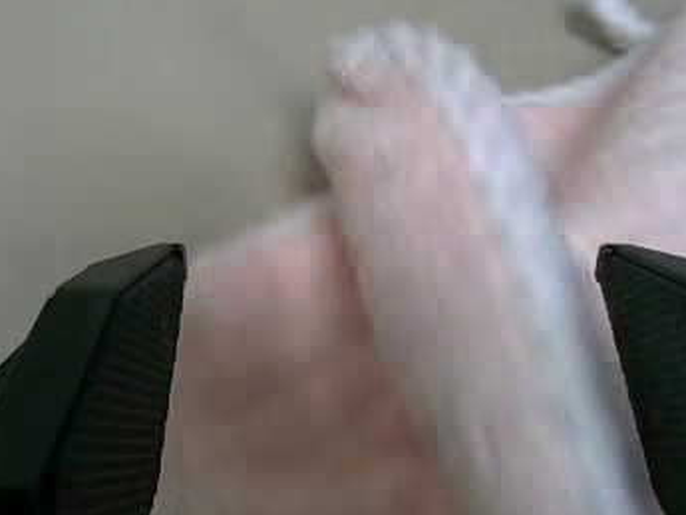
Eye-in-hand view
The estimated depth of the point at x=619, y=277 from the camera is 9.7 centimeters.
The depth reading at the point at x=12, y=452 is 6.2 centimeters.
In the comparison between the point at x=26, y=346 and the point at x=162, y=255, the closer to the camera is the point at x=26, y=346.
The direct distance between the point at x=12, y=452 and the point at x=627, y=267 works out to 7.1 centimeters.
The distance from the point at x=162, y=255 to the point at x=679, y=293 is 5.9 centimeters.
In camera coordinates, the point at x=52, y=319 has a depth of 7.4 centimeters.
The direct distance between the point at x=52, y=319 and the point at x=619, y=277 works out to 6.5 centimeters.
